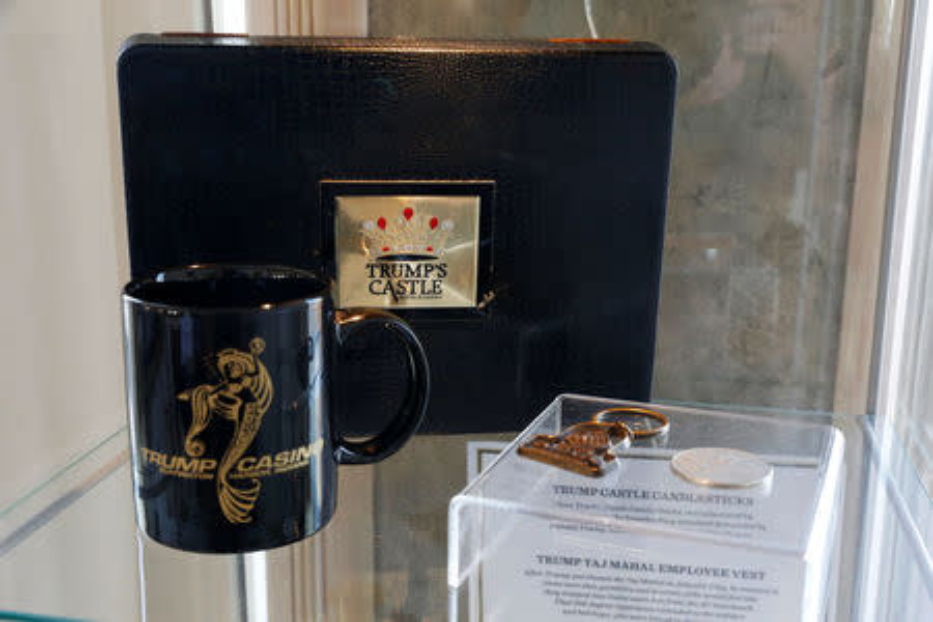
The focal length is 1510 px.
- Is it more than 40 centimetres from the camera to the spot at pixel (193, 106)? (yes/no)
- Yes.
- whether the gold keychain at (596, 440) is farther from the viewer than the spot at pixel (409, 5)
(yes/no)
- No.
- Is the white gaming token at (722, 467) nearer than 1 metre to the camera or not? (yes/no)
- Yes.
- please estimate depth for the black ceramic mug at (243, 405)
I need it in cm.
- 55.5 centimetres.
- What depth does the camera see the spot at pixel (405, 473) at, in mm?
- 712 millimetres.
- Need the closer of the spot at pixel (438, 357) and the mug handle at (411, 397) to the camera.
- The mug handle at (411, 397).
